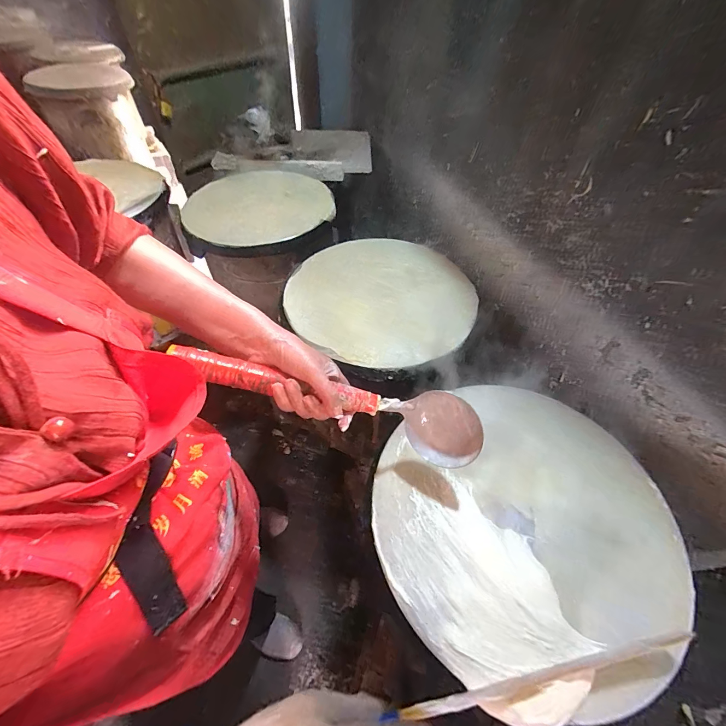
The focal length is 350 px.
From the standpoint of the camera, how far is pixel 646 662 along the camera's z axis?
14.69 inches

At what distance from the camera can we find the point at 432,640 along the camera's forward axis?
1.235 ft

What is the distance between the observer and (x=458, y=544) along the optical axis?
43.0cm

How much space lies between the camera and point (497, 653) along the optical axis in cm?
36.8

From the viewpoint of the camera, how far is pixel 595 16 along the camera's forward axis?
1.191 feet

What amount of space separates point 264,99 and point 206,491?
60.49 inches

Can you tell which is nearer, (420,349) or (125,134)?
(420,349)

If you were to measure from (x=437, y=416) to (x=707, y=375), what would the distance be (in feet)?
1.418

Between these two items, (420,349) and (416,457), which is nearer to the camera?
(416,457)

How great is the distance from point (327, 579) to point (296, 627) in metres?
0.156

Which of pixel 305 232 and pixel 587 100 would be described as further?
pixel 305 232

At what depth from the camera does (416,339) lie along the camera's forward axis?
0.638 meters

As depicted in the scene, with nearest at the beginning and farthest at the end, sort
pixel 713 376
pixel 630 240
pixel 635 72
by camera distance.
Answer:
1. pixel 635 72
2. pixel 713 376
3. pixel 630 240

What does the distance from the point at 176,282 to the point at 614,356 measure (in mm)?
725

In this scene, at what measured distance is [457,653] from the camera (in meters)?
0.370

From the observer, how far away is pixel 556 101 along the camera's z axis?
22.49 inches

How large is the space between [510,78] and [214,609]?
954mm

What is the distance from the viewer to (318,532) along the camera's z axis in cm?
125.3

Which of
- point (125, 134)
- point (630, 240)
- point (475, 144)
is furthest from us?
point (125, 134)

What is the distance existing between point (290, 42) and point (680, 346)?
4.961 feet

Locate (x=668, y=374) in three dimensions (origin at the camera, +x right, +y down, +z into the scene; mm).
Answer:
(500, 19, 578)

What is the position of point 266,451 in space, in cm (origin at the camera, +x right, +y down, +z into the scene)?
(-39.9, 36.7, 146.2)

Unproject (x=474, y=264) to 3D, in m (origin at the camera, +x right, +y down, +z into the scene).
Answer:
(0.290, -0.256, 0.922)
